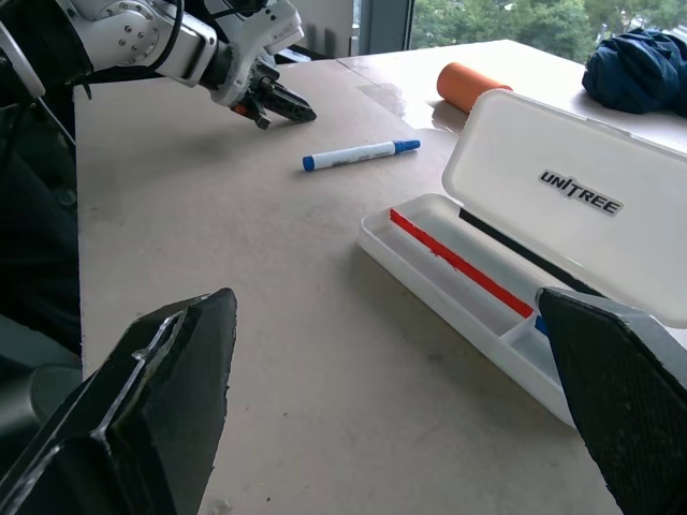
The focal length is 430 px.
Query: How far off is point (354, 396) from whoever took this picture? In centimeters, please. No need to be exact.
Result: 22 cm
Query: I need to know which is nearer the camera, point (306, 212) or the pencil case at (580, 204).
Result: the pencil case at (580, 204)
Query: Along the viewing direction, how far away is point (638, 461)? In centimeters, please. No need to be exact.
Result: 7 cm
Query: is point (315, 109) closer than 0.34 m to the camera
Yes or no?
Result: no
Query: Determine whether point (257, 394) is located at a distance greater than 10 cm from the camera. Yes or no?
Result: yes
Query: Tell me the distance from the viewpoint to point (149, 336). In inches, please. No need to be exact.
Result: 3 in
